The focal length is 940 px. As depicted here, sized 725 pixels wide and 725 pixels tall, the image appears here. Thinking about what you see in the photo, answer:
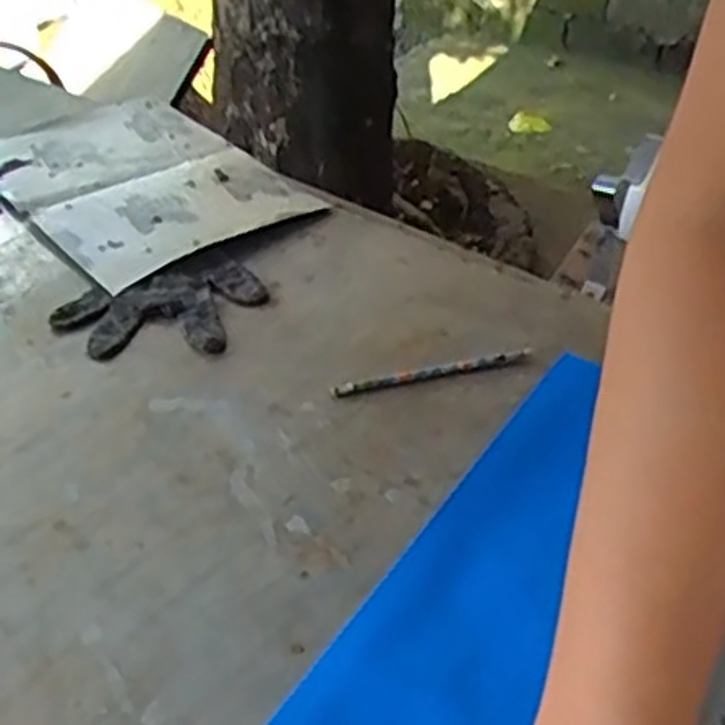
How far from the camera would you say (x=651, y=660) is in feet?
1.112

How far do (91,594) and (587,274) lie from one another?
743mm

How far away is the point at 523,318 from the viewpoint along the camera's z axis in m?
0.797

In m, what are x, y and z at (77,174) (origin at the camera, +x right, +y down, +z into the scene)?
(-0.288, -0.190, 0.939)

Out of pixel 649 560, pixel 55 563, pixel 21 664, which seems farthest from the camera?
pixel 55 563

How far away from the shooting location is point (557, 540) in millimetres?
593

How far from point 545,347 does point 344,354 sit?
16.3 cm

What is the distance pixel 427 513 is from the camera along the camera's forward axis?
0.629m

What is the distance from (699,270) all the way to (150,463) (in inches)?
16.60

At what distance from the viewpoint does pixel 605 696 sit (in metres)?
0.338

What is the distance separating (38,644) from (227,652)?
0.109 metres

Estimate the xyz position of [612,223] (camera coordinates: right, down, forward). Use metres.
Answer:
(0.279, -0.156, 1.059)

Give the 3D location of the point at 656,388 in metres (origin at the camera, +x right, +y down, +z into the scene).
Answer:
(0.110, 0.010, 0.356)

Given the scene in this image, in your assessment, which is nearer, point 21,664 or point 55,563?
point 21,664

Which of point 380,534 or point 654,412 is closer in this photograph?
point 654,412

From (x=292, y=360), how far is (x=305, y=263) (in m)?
0.137

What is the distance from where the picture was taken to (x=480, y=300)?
819 mm

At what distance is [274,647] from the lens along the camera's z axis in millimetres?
547

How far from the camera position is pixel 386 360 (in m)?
0.746

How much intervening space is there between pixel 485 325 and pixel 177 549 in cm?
32.7

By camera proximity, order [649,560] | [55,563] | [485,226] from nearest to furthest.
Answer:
[649,560]
[55,563]
[485,226]

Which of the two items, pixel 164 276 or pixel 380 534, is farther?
pixel 164 276

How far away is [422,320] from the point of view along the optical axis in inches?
31.22
